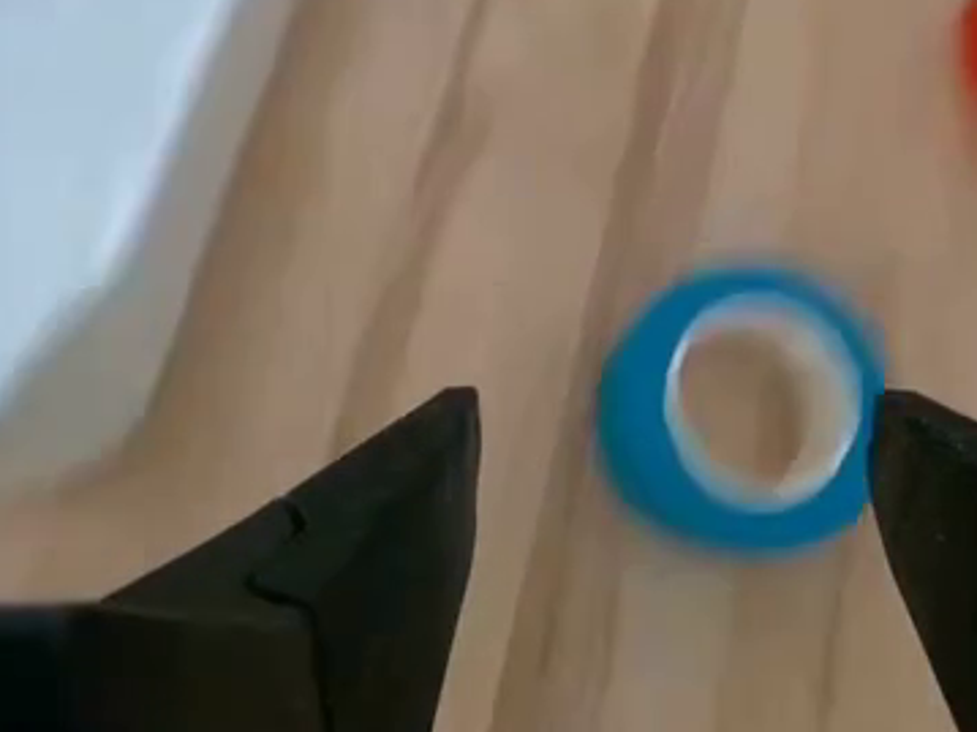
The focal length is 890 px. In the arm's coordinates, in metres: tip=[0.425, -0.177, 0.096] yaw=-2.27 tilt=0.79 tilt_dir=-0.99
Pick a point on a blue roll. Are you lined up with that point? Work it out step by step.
Blue roll: pixel (727, 512)
Spot straight below the gripper: (517, 513)
Error right in the image ≈ 0.038 m
Error up in the image ≈ -0.001 m
Image right, in the arm's axes = (cos(yaw), sin(yaw)) = (cos(-2.27), sin(-2.27)) = (-0.644, -0.765)
Image up, in the arm's axes = (-sin(yaw), cos(yaw)) = (0.765, -0.644)
Move = error right · image right + error up · image up = 0.038 · (-0.644, -0.765) + (-0.001) · (0.765, -0.644) = (-0.025, -0.028) m
New position = tip + move = (0.425, -0.177) + (-0.025, -0.028) = (0.400, -0.205) m
Length of the move = √((-0.025)² + (-0.028)²) = 0.038 m
Lined up (within 0.02 m)? 0.038 ≥ 0.02, so no
